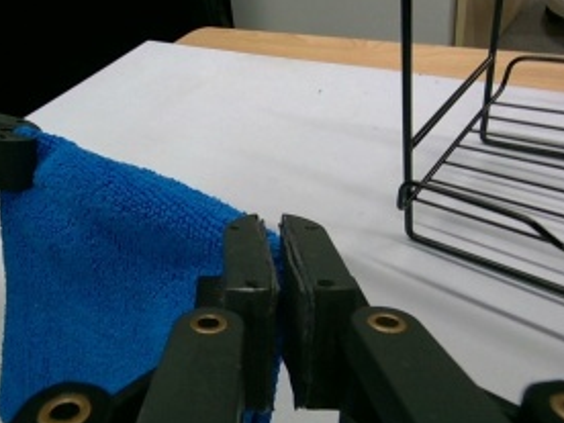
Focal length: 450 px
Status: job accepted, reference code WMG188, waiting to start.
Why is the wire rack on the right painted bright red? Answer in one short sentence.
The wire rack is black, not bright red.
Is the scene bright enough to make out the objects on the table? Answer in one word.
Yes
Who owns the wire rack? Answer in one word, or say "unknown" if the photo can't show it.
Unknown
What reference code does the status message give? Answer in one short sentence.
The reference code is WMG188.
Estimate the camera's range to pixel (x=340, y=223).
The camera sees pixel (x=340, y=223) at a depth of 29.5 centimeters.
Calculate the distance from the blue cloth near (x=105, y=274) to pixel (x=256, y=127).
From the blue cloth near (x=105, y=274) to pixel (x=256, y=127) it is 27.0 centimeters.
